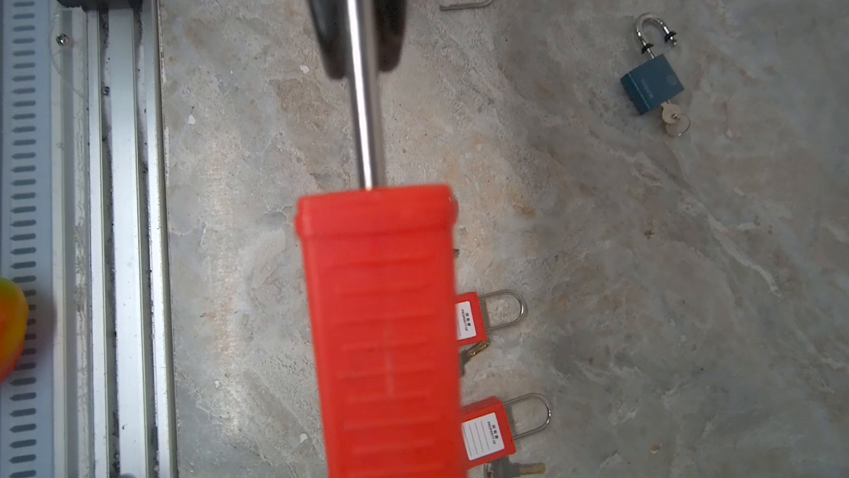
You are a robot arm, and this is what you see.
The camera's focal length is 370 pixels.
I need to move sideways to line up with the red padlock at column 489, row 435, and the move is 89mm right.
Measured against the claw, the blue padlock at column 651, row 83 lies right.
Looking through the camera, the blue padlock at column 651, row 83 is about 341mm away.
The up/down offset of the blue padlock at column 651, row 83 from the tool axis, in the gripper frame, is 65mm up.
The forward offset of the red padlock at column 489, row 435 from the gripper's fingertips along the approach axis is 138mm.
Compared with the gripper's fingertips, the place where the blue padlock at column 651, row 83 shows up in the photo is higher.
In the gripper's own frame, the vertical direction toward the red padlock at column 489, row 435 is down.
